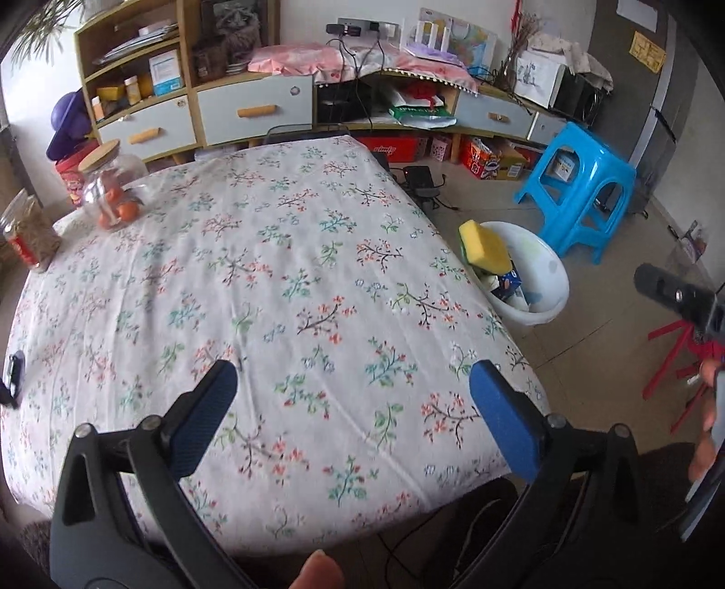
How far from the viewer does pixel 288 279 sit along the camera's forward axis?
11.70 inches

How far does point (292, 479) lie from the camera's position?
176 mm

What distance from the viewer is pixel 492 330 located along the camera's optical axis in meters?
0.269

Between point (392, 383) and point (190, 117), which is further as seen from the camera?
point (190, 117)

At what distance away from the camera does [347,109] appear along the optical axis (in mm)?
803

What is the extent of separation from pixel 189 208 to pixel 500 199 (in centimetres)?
111.5

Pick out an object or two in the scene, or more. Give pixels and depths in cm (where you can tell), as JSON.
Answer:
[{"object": "blue stool", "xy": [585, 190]}, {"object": "white bucket", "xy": [555, 272], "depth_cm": 36.1}, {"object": "yellow sponge", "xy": [483, 245], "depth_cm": 33.2}, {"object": "floral tablecloth", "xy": [272, 272], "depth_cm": 30.1}]

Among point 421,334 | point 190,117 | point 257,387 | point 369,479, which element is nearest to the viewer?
point 369,479

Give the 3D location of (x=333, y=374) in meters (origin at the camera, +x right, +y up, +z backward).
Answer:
(-0.016, -0.078, -0.236)

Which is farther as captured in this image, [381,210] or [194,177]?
[194,177]

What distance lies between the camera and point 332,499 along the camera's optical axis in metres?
0.168

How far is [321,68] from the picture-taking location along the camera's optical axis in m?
0.661

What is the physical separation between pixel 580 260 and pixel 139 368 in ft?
4.324

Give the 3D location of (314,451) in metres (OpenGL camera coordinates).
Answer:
(-0.030, -0.132, -0.193)

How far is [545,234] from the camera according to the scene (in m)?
0.843

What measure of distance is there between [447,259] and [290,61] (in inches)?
31.44

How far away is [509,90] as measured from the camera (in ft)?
3.084

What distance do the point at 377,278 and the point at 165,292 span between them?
24.8cm
